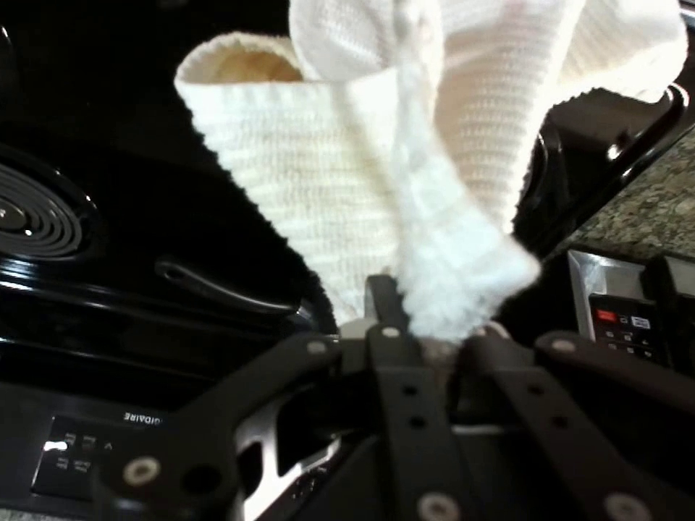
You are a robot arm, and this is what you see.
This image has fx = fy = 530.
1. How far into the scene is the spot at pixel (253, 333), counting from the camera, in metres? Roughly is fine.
~0.71 m
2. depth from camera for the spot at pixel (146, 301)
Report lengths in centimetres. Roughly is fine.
~68 cm
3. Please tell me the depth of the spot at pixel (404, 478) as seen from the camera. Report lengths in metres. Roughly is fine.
~0.07 m
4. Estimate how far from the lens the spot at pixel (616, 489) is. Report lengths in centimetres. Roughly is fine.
~7 cm
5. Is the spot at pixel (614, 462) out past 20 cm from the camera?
No
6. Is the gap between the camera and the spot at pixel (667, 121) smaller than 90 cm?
Yes
